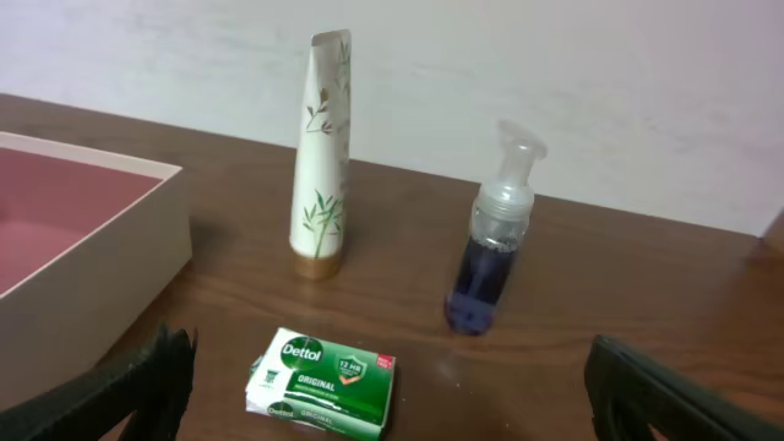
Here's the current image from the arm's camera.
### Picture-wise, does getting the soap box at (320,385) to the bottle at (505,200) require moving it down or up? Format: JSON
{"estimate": "up"}

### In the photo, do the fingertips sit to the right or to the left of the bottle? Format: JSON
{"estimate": "left"}

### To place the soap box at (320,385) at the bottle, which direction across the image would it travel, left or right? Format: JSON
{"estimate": "right"}

